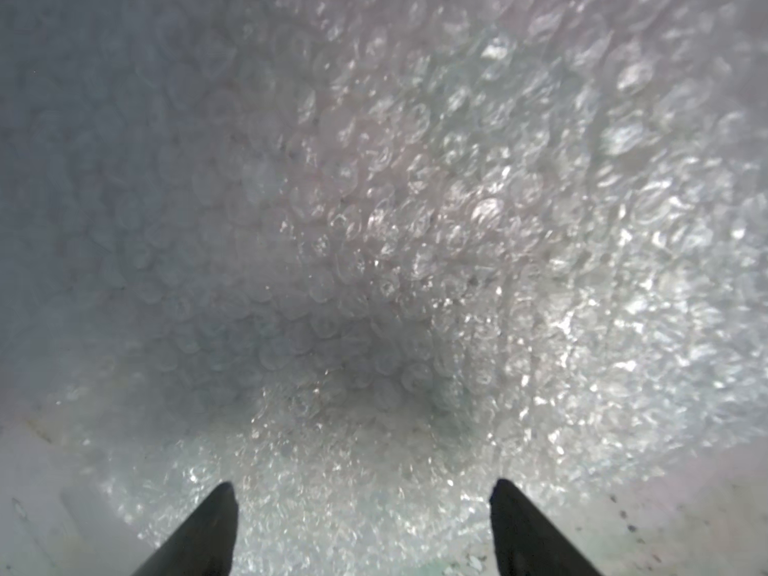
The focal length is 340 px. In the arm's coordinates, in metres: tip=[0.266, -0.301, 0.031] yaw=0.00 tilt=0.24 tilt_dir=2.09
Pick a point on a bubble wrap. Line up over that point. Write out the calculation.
Bubble wrap: pixel (379, 236)
Going straight down, the gripper lands at: (370, 440)
Offset right in the picture: about 0.003 m
Offset up in the picture: about 0.062 m
Picture right, in the arm's axes = (cos(yaw), sin(yaw)) = (cos(0.00), sin(0.00)) = (1.000, 0.000)
Picture up, in the arm's axes = (-sin(yaw), cos(yaw)) = (0.000, 1.000)
Move = offset right * picture right + offset up * picture up = 0.003 * (1.000, 0.000) + 0.062 * (0.000, 1.000) = (0.003, 0.062) m
Goal = tip + move = (0.266, -0.301) + (0.003, 0.062) = (0.269, -0.239) m
Distance to move = sqrt(0.003^2 + 0.062^2) = 0.062 m
Lined up before moving (within 0.02 m)? 0.062 >= 0.02, so no
